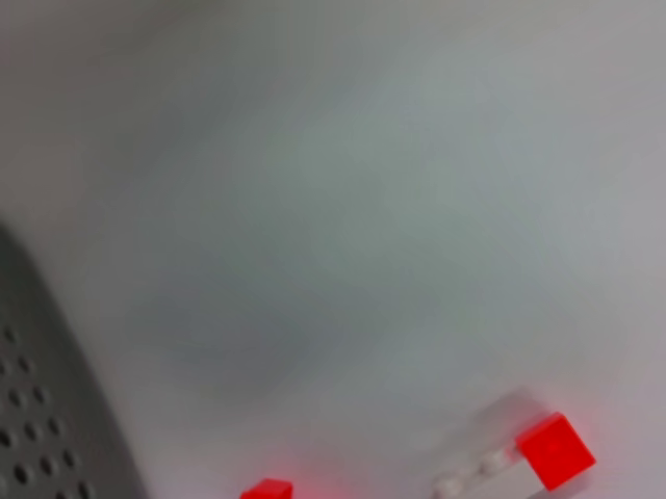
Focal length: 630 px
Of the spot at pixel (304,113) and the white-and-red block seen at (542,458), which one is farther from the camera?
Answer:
the spot at pixel (304,113)
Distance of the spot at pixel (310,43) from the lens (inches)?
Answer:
8.5 in
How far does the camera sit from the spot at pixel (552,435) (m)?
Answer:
0.180 m
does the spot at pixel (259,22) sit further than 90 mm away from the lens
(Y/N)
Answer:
Y
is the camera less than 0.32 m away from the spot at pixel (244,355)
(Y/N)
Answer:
Y
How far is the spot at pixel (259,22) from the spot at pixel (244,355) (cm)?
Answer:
11.4 cm
